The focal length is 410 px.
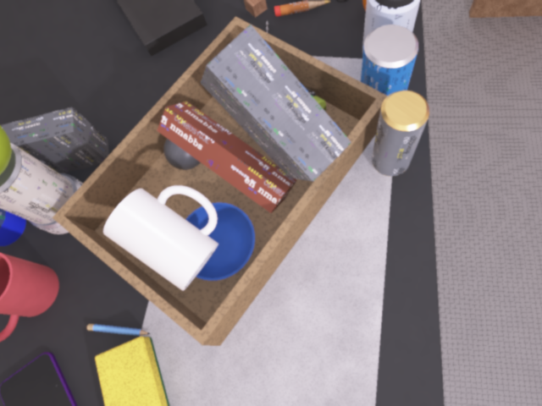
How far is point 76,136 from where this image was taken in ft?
1.848

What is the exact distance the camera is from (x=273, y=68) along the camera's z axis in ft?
1.371

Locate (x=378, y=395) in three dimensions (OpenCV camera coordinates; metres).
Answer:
(0.126, 0.227, 0.475)

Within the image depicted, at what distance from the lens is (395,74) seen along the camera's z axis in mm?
498

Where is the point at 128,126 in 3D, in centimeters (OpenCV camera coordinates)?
(-22.7, -12.2, 65.8)

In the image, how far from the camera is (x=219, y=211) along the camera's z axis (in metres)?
0.560

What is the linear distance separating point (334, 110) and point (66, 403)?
53.2 cm

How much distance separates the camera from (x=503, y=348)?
1.209m

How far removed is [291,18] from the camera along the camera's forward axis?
68.6 cm

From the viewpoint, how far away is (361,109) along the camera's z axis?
0.570m

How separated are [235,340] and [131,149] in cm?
29.1

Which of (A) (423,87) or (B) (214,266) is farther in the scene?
(A) (423,87)

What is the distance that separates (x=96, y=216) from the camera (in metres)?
0.584

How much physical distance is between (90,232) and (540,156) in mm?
1467

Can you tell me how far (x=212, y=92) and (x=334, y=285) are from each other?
0.284 meters

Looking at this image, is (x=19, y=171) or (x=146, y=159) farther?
(x=146, y=159)
